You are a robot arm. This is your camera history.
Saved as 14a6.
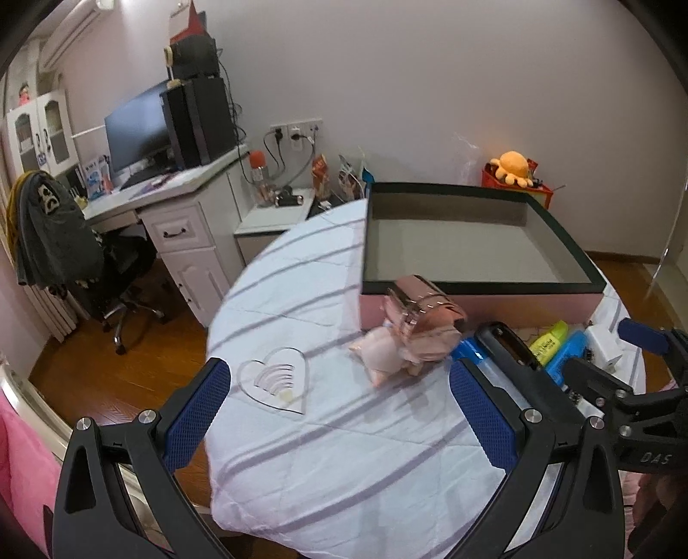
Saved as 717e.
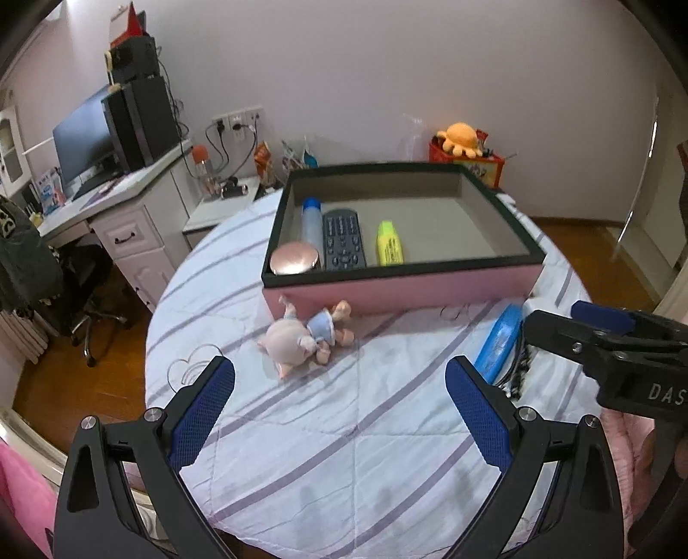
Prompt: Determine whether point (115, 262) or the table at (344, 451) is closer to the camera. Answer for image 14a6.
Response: the table at (344, 451)

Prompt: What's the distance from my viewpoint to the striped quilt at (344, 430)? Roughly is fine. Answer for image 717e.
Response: roughly 172 millimetres

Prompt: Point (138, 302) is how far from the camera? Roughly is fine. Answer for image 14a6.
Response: roughly 1187 millimetres

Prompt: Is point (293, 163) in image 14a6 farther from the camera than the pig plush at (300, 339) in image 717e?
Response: yes

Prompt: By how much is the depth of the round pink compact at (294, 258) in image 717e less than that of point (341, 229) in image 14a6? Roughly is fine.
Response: 158 millimetres

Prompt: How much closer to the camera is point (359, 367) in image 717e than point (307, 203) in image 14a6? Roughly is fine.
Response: 909 millimetres

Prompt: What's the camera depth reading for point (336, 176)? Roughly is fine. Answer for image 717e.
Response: roughly 376 millimetres

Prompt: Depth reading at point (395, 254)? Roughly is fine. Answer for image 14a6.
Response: roughly 328 millimetres

